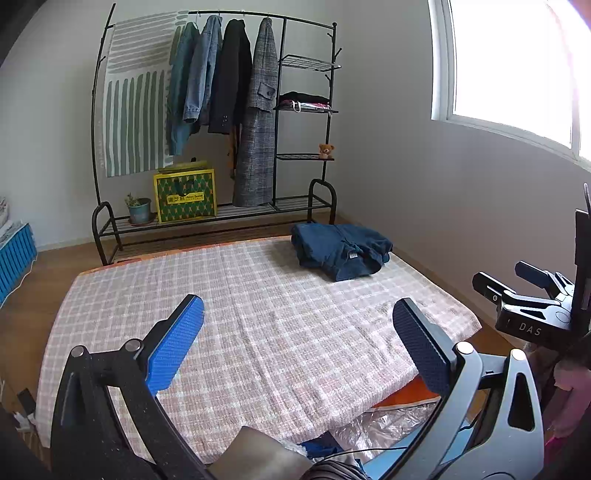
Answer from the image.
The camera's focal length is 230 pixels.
Q: Say the potted plant is blown leftward. Does it drift toward the edge or the middle of the image? Answer in JSON.
A: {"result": "the edge"}
Q: To drag the potted plant toward the middle of the image, which side of it do you hold, right or left? Answer in JSON.
A: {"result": "right"}
